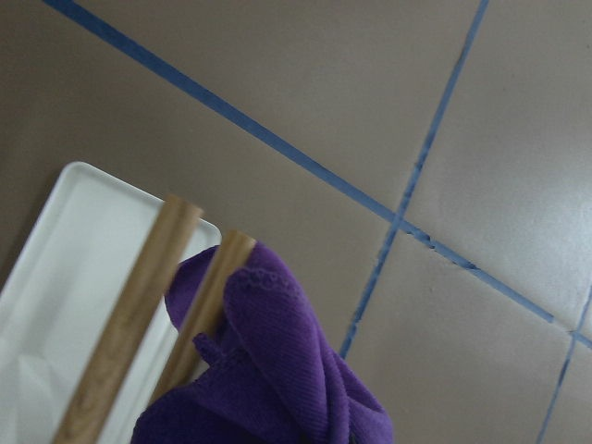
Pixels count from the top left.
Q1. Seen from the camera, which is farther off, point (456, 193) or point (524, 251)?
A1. Point (524, 251).

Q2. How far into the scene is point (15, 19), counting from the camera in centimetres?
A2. Around 23.7 centimetres.

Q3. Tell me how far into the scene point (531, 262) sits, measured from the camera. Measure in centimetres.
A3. Around 52.5 centimetres.

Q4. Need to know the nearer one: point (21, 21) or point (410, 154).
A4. Point (21, 21).

